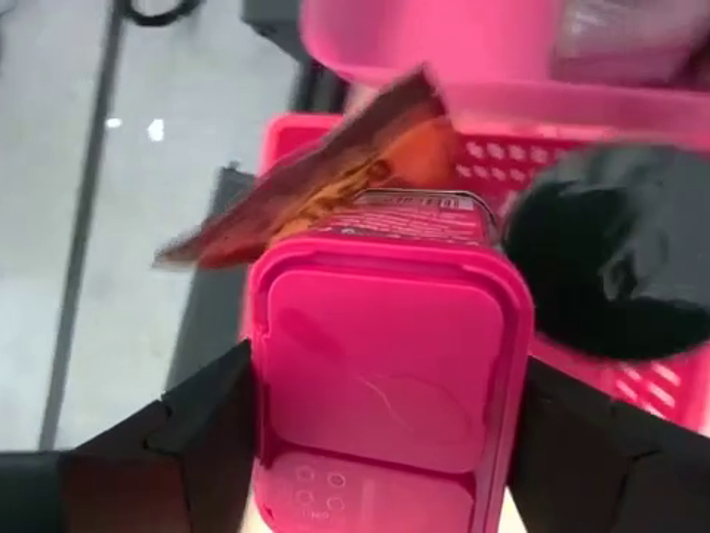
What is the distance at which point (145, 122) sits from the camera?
1.328 meters

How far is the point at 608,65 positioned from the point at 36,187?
1.770m

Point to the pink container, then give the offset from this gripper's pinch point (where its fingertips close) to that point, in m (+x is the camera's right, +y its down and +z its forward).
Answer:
[382,370], offset (0.002, -0.003, -0.030)

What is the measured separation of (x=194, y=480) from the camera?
0.062 meters

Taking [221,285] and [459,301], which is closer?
[459,301]

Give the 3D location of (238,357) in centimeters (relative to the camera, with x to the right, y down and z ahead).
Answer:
(-2.3, 1.8, 9.2)

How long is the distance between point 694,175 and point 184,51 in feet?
4.651

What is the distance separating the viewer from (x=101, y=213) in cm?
140.3

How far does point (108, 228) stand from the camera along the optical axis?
1396 mm

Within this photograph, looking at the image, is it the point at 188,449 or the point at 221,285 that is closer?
the point at 188,449

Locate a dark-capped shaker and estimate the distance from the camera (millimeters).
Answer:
(630, 252), 91 millimeters

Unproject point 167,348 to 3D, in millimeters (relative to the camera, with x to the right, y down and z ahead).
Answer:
(-537, 235, 1335)

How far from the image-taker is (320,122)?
16.9 cm

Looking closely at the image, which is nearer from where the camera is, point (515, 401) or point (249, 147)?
point (515, 401)

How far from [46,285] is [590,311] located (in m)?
1.767

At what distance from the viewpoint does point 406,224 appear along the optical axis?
0.297ft

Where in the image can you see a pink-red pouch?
(320, 171)

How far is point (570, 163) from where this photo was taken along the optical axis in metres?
0.098

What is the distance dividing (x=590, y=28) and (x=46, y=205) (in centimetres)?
173.5

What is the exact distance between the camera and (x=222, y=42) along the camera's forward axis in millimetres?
1230
